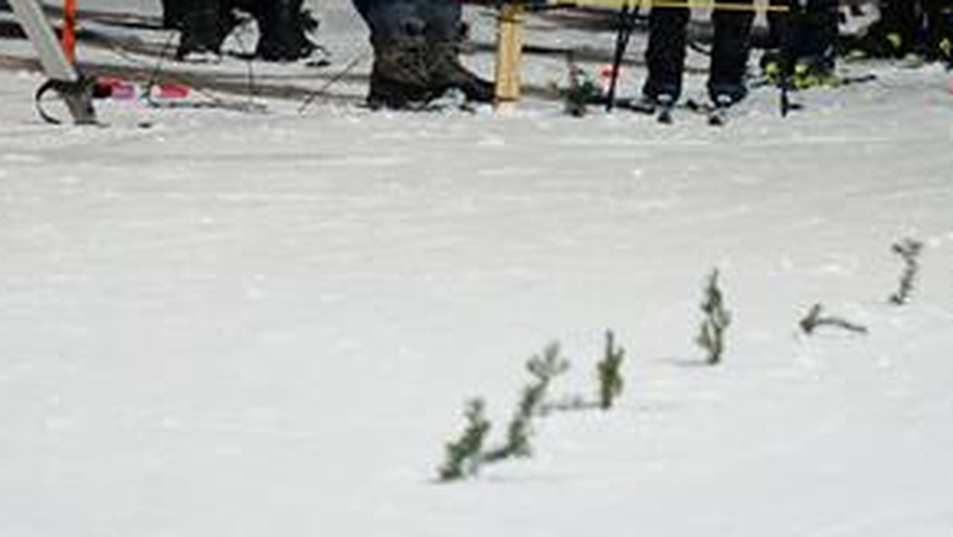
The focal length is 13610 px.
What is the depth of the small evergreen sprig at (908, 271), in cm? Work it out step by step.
Edges: (908, 237), (903, 304)
True span ≈ 13.4 cm
Span in the image = sqrt((908 - 903)^2 + (304 - 237)^2) = 67 px
Distance from the camera = focal length * true span / span in the image = 13610 * 13.4 / 67 = 2722.0 cm
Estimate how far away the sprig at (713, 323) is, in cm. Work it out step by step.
Edges: (718, 268), (709, 366)
True span ≈ 18.1 cm
Span in the image = sqrt((718 - 709)^2 + (366 - 268)^2) = 98 px
Distance from the camera = focal length * true span / span in the image = 13610 * 18.1 / 98 = 2513.7 cm
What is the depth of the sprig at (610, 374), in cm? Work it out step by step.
Edges: (610, 330), (608, 410)
True span ≈ 13.2 cm
Span in the image = sqrt((610 - 608)^2 + (410 - 330)^2) = 80 px
Distance from the camera = focal length * true span / span in the image = 13610 * 13.2 / 80 = 2245.7 cm
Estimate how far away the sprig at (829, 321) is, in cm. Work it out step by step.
Edges: (799, 329), (867, 328)
True span ≈ 13.2 cm
Span in the image = sqrt((867 - 799)^2 + (329 - 328)^2) = 68 px
Distance from the camera = focal length * true span / span in the image = 13610 * 13.2 / 68 = 2641.9 cm
